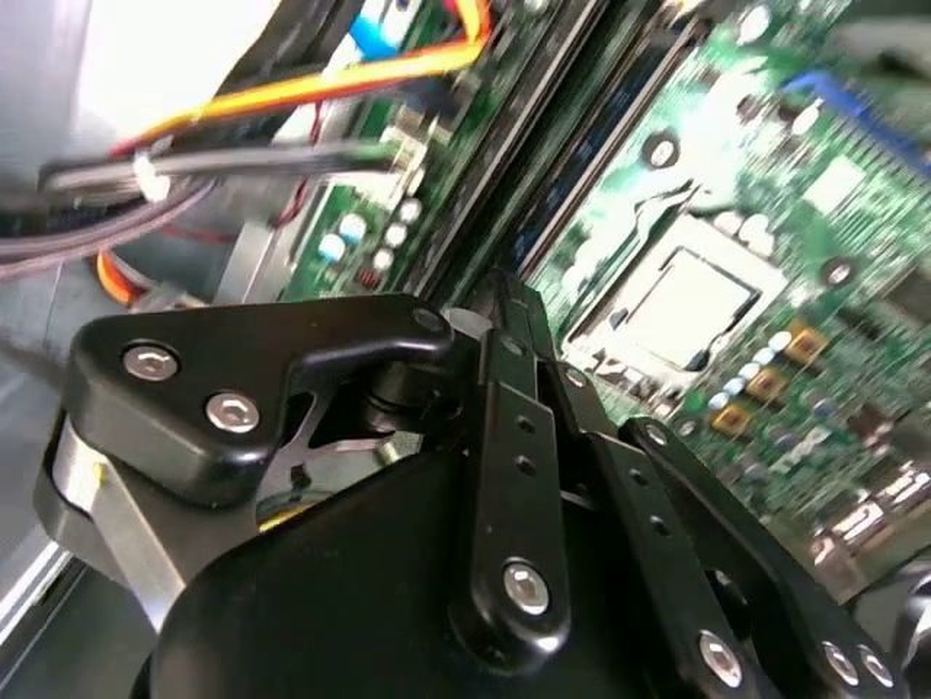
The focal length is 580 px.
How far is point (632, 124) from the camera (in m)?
0.166
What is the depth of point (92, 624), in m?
0.203
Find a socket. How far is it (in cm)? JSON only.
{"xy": [685, 307], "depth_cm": 19.1}
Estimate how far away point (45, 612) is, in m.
0.176
